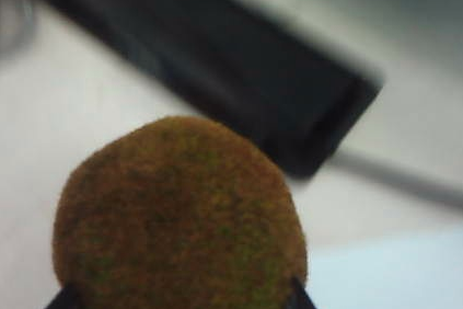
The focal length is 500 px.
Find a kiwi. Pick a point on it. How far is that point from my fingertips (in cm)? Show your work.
Where the fingertips would meet: at (185, 287), depth ≈ 9.6 cm
Kiwi: at (180, 243), depth ≈ 9.5 cm
Ahead = object depth − fingertip depth = 9.5 − 9.6 = -0.1 cm
Right of the fingertips ≈ -0.1 cm
Down from the fingertips ≈ -0.9 cm
Distance = √(ahead² + right² + down²) = √((-0.1)² + (-0.1)² + (-0.9)²) = 0.9 cm
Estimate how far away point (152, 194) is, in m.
0.100
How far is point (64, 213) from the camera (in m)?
0.105
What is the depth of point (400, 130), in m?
0.331
